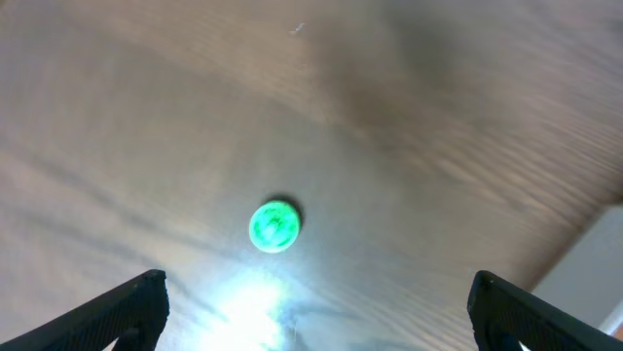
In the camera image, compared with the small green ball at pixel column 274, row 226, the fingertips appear lower.
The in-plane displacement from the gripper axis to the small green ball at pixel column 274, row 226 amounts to 1.6 inches left and 4.9 inches down.
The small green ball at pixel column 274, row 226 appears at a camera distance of 13.3 inches.
